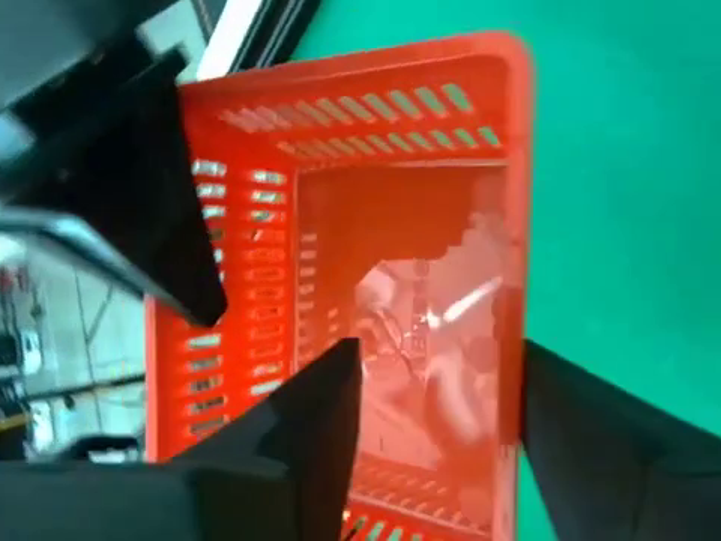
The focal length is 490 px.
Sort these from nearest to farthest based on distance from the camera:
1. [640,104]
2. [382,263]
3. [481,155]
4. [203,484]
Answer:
[203,484] → [481,155] → [382,263] → [640,104]

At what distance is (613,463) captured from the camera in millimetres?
62

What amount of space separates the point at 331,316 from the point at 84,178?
0.310 ft

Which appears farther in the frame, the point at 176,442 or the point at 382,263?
the point at 382,263

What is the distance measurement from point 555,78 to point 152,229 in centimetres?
26.9

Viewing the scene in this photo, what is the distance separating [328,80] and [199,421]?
11.0cm

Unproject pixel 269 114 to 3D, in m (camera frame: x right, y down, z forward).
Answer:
(-0.025, -0.044, 0.139)

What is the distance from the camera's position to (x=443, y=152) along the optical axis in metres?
0.153

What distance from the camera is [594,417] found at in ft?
0.219

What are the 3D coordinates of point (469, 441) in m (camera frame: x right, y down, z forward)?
(0.036, 0.057, 0.159)

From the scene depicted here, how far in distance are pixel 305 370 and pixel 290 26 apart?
19.91 inches

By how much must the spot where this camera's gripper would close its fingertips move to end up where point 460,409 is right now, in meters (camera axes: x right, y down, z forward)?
(0.016, 0.026, 0.052)

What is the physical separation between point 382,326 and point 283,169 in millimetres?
67

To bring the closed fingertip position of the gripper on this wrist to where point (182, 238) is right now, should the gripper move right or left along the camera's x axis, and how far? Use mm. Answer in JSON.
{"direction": "left", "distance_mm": 65}

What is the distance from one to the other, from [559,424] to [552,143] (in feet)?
0.862

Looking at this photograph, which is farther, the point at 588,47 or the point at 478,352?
the point at 588,47

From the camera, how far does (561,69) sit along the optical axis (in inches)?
11.63

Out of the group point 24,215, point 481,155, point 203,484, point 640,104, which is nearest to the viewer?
point 203,484

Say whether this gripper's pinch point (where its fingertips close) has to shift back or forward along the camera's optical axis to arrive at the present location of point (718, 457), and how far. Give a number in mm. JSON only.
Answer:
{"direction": "back", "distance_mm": 56}

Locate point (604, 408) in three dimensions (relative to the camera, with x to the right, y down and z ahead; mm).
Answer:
(35, 20, 68)

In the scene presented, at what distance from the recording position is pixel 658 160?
0.828 feet

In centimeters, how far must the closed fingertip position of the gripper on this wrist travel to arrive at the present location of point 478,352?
5.3

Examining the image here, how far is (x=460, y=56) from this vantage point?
0.098 metres

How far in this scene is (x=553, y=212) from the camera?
0.302m

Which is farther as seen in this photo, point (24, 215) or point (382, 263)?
point (382, 263)

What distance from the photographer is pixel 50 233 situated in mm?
127

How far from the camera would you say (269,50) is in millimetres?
539
